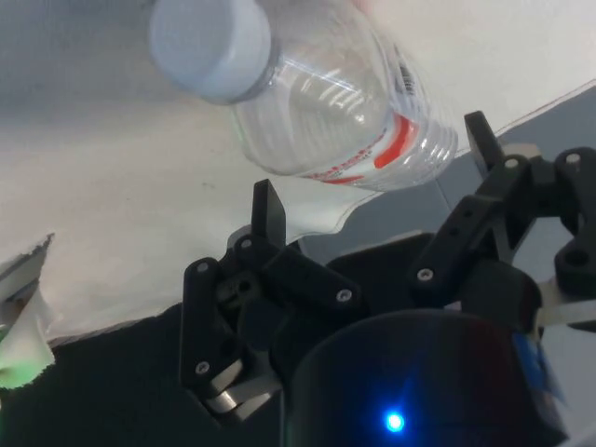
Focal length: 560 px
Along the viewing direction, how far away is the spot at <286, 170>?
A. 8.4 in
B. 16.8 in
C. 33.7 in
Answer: A
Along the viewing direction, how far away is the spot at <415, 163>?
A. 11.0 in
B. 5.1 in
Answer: A
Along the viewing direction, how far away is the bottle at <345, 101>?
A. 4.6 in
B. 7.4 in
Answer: B
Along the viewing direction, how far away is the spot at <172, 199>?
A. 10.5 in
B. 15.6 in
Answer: B
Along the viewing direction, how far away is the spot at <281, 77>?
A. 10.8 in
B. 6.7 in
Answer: B
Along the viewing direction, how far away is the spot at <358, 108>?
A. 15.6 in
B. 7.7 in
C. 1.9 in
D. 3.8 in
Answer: B
